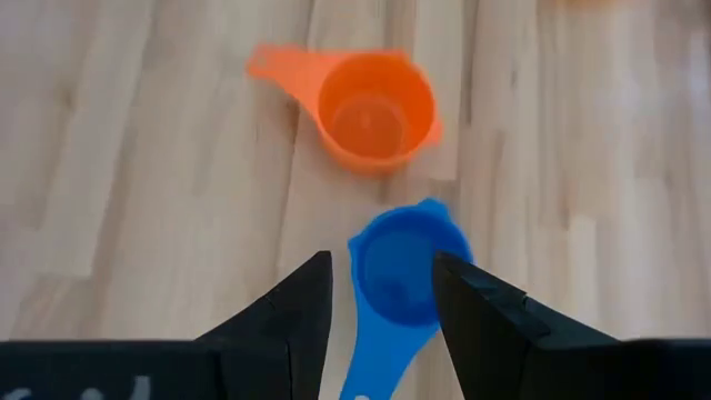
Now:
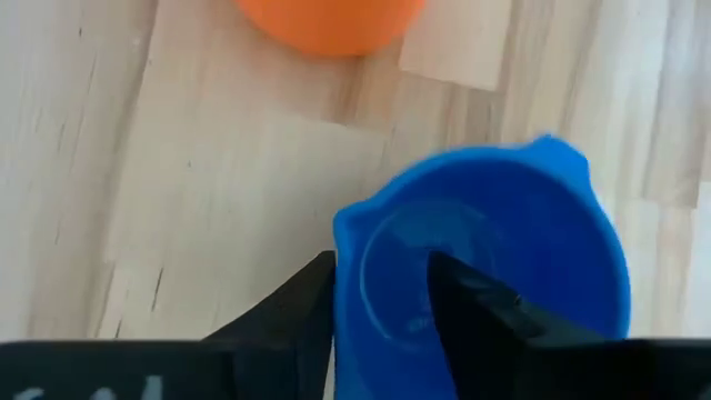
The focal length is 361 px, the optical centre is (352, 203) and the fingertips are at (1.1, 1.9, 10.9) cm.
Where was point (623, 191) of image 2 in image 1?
[528, 222]
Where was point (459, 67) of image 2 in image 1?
[435, 171]
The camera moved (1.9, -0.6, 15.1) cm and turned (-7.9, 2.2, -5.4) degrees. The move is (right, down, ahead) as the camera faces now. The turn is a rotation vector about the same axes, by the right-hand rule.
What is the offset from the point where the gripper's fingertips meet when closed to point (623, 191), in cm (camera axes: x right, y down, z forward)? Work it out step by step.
Same point in image 1: (528, 222)
Lens distortion: small
Corrected for the turn = (528, 222) rotated by (7.9, -2.2, 5.4) degrees = (511, 188)
Shift in x = 511 − 623 = -112 px
Pixels from centre = 511 − 352 = 159 px
Depth = (focal length × move right − pixels from centre × move ahead) ÷ shift = (361 × 1.9 − 159 × 15.1) ÷ (-112) = (685.9 − 2400.9) ÷ (-112) = -1715 ÷ (-112) = 15.3 cm
Right of the camera ≈ 11.7 cm
Down from the camera ≈ -0.5 cm
From the fingertips = (right, down, depth) − fingertips = (11.7, -0.5, 15.3) − (1.1, 1.9, 10.9) = (10.6, -2.4, 4.4) cm
Between the fingers? no
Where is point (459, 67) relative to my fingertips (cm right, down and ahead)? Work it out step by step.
Same point in image 1: (435, 171)
Lens distortion: small
Corrected for the turn = (435, 171) rotated by (7.9, -2.2, 5.4) degrees = (427, 128)
Shift in y = 128 − 67 = 61 px
Pixels from centre = 128 − 203 = -75 px
Depth = (focal length × move down − pixels from centre × move ahead) ÷ shift = (361 × (-0.6) − (-75) × 15.1) ÷ 61 = (-216.6 − (-1132.5)) ÷ 61 = 915.9 ÷ 61 = 15.0 cm
Right of the camera = (x − centre x) × depth ÷ focal length = (459 − 352) × 15.0 ÷ 361 = 4.4 cm
Down from the camera = (y − centre y) × depth ÷ focal length = (67 − 203) × 15.0 ÷ 361 = -5.7 cm
From the fingertips = (right, down, depth) − fingertips = (4.4, -5.7, 15.0) − (1.1, 1.9, 10.9) = (3.3, -7.6, 4.1) cm
Between the fingers? no
